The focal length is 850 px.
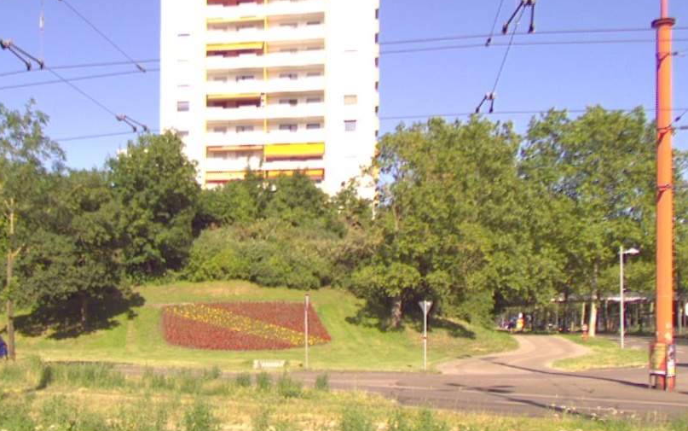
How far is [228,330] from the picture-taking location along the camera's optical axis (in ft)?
149

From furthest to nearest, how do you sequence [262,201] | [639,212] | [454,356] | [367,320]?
[639,212] > [262,201] > [367,320] > [454,356]

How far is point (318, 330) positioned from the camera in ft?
154

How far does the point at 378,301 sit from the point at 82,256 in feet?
61.2

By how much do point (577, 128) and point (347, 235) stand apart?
2954 cm

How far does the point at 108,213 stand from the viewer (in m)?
44.0

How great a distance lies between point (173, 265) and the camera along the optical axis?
53635 mm

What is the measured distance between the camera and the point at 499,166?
75695 mm

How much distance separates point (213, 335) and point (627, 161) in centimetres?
4289

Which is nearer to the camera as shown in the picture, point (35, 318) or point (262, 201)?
point (35, 318)

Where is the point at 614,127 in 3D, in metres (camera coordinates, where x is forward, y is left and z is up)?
(73.60, -21.24, 6.58)

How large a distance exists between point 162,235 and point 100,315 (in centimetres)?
642

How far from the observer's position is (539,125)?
257 feet

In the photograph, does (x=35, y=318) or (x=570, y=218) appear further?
(x=570, y=218)

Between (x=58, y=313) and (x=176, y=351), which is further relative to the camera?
(x=58, y=313)

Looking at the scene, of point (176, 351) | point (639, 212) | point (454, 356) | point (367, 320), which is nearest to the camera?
point (176, 351)

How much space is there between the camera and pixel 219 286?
53278 millimetres

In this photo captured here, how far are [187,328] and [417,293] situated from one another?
608 inches

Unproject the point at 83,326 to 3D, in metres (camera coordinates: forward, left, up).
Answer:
(45.03, 14.26, -5.82)

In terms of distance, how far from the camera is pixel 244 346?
4265cm

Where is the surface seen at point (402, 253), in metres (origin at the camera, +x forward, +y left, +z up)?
(45.02, -2.94, -1.98)

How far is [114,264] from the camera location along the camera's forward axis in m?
46.6

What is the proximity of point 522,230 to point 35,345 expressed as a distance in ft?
134
